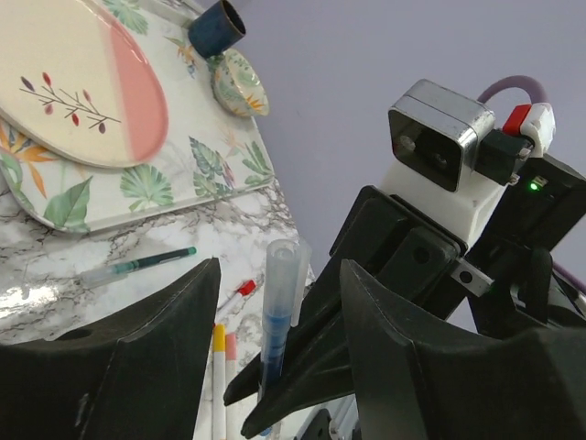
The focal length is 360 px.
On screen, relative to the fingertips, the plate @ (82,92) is higher.
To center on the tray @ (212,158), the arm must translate left.
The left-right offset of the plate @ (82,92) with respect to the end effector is 20.3 cm to the left.
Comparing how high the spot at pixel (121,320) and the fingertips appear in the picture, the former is lower.
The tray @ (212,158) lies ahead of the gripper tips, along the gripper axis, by 32.9 cm.
